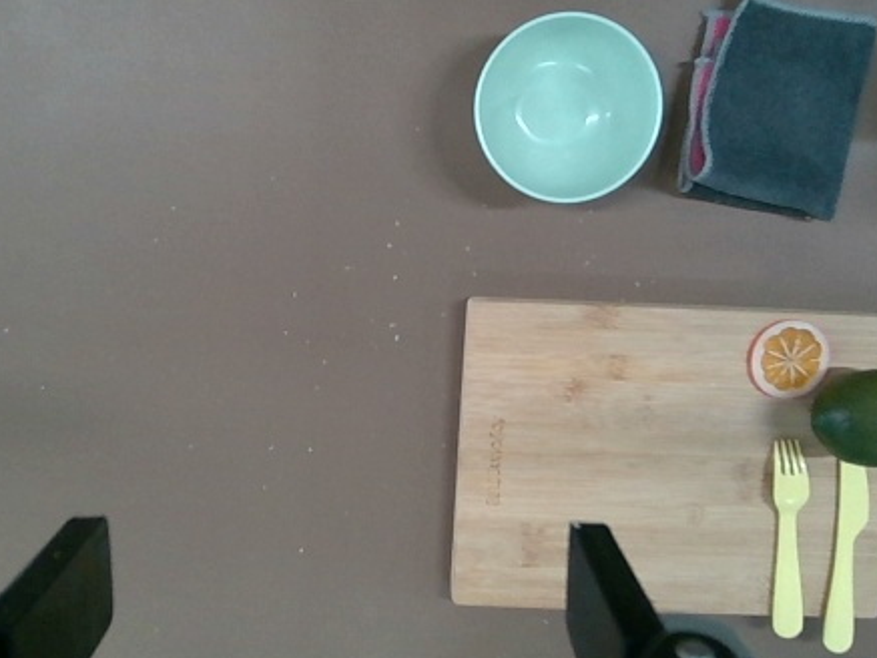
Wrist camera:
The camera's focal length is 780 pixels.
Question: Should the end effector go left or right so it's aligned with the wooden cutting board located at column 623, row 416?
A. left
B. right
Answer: B

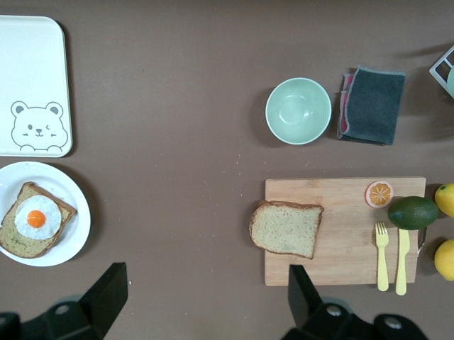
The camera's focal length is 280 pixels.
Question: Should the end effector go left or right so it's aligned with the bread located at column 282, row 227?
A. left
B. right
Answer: B

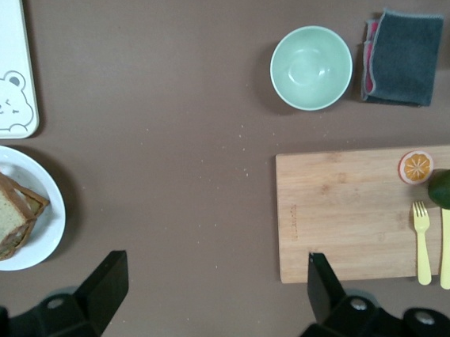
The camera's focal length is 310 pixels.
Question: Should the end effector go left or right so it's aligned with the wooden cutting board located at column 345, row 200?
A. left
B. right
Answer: B

